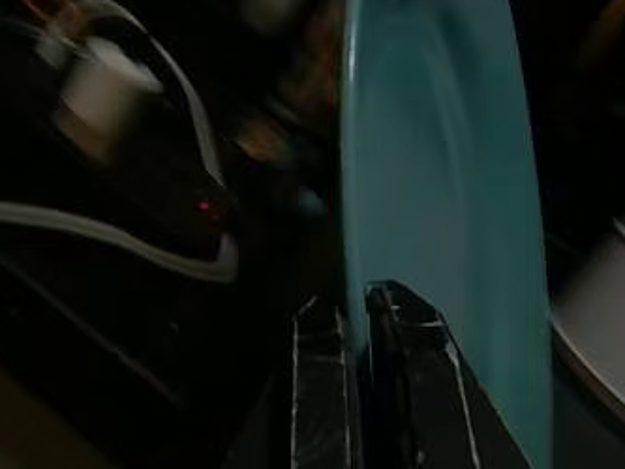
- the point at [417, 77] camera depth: 7.9in
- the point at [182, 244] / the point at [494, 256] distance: 8.2in
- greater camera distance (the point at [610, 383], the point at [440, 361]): the point at [610, 383]
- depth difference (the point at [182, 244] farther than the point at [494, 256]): 6.6in
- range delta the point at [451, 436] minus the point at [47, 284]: -10.3in
